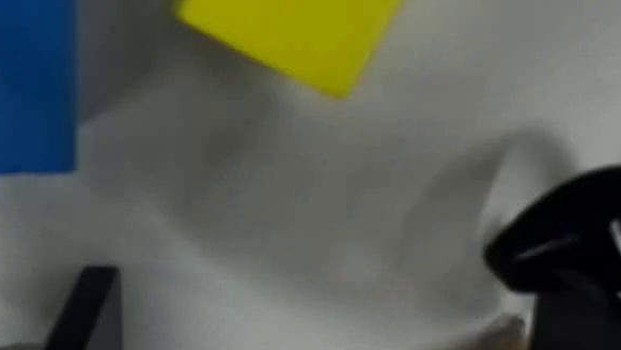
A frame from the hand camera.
Find the distance between point <46, 76> and the camera. (in inches) Just the number.
Answer:
4.2
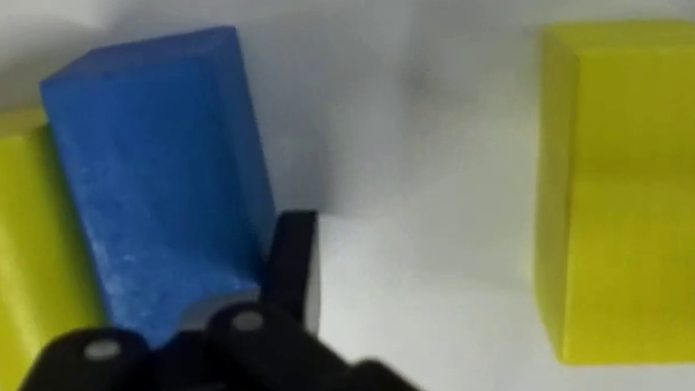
Find the distance between the yellow rectangular block near <655, 198> and the camera. (in inches) Just the number.
Answer:
5.4
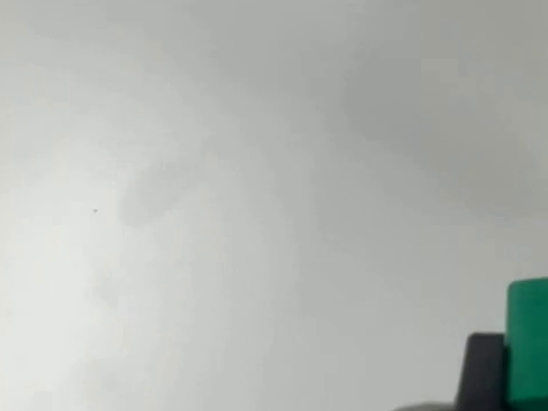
Find the distance between point <515, 216> and the camera. (in inches) Just the number.
Answer:
10.6
